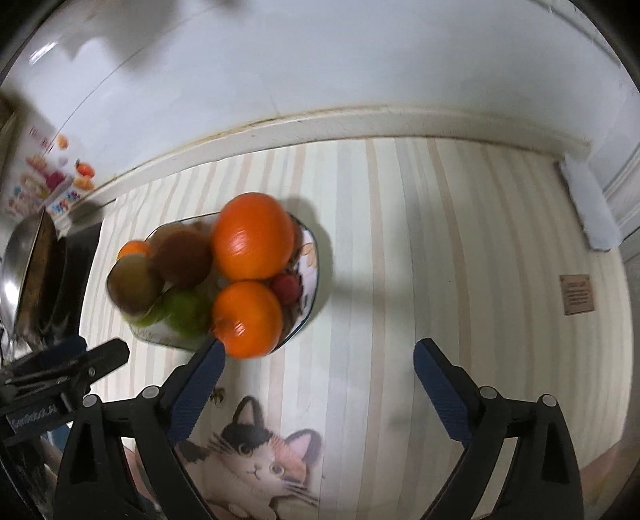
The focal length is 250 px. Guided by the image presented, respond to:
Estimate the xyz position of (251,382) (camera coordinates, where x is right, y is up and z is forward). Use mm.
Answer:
(-66, -110, 221)

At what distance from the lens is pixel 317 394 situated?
20.7 centimetres

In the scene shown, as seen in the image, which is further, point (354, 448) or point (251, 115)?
point (251, 115)

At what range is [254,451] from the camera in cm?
19.5

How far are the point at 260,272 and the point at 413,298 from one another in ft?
0.46

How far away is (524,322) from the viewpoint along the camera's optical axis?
184 mm

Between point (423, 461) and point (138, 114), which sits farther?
point (138, 114)

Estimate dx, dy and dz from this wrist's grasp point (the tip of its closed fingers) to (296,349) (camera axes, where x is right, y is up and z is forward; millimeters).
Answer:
(-22, -37, 95)

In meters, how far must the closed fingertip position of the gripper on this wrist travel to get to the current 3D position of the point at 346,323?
0.10

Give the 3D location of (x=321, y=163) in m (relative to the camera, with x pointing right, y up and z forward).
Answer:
(0.002, 0.137, 0.294)

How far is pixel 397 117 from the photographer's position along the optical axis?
260mm

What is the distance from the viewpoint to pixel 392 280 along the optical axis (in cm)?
22.9

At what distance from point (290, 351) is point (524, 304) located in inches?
9.66

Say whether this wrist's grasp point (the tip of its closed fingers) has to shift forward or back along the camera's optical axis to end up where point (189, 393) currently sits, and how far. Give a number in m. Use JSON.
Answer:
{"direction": "back", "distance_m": 0.053}

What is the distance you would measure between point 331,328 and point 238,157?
0.919ft

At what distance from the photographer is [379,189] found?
0.868 ft

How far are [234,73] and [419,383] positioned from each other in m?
0.38

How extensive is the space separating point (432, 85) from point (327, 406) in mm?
368

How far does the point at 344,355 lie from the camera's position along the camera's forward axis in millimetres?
215

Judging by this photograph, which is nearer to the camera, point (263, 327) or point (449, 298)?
point (263, 327)

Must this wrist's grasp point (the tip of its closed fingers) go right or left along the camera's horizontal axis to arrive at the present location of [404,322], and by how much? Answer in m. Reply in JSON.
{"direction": "right", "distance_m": 0.076}

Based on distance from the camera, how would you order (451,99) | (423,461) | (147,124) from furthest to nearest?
(147,124)
(451,99)
(423,461)

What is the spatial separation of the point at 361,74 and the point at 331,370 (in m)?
0.32

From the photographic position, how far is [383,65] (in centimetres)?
19.9

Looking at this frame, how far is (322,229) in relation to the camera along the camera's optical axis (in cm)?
26.1

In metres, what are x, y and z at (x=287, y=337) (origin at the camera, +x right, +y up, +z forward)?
(-0.027, -0.055, 0.202)

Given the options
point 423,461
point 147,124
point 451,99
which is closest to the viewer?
point 423,461
